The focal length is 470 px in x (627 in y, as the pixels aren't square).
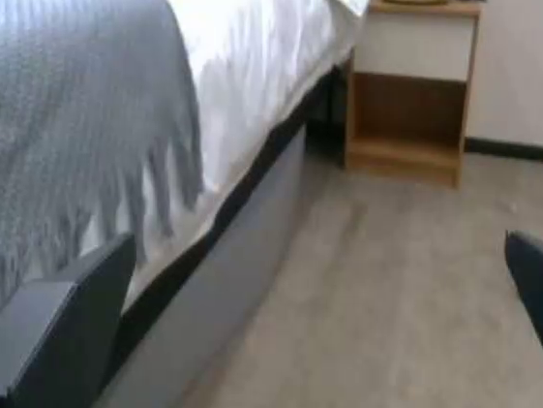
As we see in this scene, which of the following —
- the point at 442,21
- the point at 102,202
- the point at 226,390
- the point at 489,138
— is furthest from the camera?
the point at 489,138

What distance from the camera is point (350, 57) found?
1.623 metres

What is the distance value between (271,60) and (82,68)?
49.8cm

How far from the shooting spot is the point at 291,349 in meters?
0.987

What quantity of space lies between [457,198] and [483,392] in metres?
0.760

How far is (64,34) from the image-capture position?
0.469 meters

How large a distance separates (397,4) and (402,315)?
813 millimetres

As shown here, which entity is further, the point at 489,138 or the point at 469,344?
the point at 489,138

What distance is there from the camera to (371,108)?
1919mm

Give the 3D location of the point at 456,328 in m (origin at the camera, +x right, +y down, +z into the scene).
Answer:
(0.409, 0.207, 1.036)

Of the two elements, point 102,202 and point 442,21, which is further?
point 442,21

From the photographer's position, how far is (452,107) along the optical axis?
179.9 cm

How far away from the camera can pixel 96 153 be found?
493 millimetres

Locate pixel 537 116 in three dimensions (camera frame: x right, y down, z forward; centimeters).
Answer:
(98.9, -24.1, 176.3)

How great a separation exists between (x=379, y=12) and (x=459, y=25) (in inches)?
9.63

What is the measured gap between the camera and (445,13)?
1.477 m

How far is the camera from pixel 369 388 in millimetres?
899

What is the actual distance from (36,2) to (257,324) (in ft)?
2.311

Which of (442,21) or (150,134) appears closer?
(150,134)

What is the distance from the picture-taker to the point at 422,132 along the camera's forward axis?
1846 mm

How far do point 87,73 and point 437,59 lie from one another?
1.282 m

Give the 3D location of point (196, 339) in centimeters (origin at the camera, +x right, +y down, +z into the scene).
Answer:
(-14.1, 19.0, 88.0)

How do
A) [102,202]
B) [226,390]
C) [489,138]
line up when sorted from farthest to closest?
[489,138] > [226,390] > [102,202]
